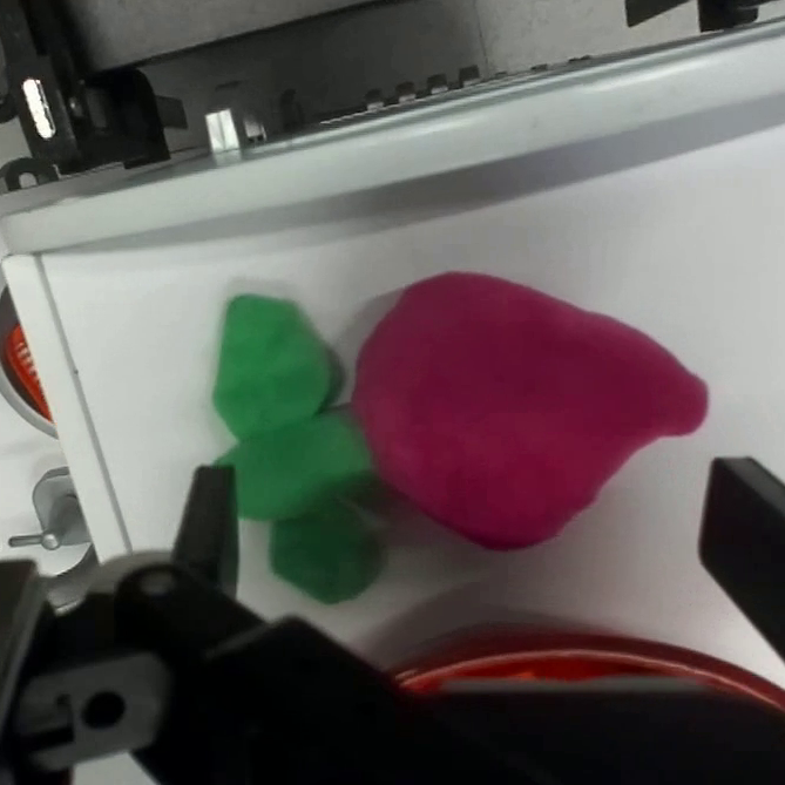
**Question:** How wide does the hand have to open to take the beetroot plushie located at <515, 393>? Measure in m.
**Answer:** 0.058 metres

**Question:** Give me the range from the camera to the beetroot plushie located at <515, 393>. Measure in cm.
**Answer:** 17.0 centimetres

